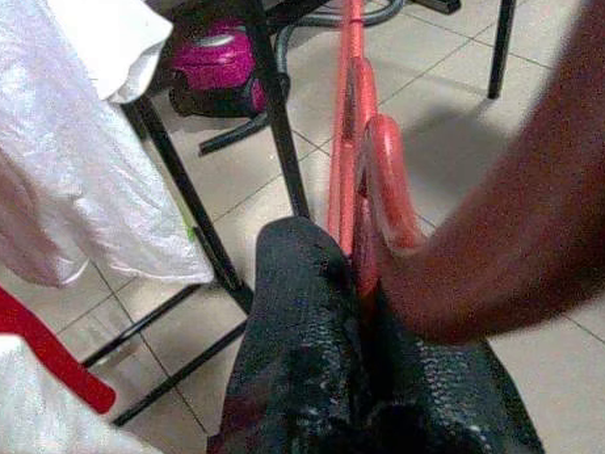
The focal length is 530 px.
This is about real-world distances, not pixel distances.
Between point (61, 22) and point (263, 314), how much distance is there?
18.19 inches

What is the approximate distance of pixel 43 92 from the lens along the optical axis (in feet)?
1.607

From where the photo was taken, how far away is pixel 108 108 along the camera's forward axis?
1.631ft

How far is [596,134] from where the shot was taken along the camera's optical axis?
4.2cm

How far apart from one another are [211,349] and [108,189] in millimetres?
427

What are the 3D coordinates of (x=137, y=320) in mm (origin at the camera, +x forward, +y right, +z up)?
(993, -303, -171)

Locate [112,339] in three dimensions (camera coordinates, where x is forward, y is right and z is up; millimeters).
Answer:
(966, -339, -199)

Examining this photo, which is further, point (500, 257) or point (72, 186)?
point (72, 186)

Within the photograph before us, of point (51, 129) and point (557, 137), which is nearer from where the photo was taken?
point (557, 137)

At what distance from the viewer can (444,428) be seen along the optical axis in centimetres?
5.8

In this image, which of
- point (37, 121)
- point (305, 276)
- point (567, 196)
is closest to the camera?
point (567, 196)

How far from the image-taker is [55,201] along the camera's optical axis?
23.35 inches

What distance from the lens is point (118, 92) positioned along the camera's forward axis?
49.4cm

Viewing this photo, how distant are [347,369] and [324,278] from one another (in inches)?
0.56

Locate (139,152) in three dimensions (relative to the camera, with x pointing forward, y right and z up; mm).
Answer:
(556, -170, 77)

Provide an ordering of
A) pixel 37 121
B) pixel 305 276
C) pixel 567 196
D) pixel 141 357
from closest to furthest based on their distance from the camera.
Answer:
1. pixel 567 196
2. pixel 305 276
3. pixel 37 121
4. pixel 141 357

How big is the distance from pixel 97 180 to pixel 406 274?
55.3 cm

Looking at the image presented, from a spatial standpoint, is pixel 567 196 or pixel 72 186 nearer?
pixel 567 196

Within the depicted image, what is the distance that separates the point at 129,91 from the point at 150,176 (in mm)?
109

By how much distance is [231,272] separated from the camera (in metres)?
0.958

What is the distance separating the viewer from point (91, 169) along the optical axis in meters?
0.552

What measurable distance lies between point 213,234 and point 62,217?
293 mm

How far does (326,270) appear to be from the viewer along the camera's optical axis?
0.243 feet
